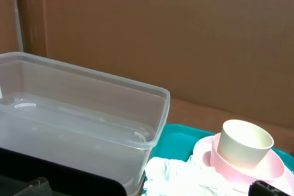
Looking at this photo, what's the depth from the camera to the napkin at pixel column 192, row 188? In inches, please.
The napkin at pixel column 192, row 188 sits about 11 in away.

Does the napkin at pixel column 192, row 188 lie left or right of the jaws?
That's right.

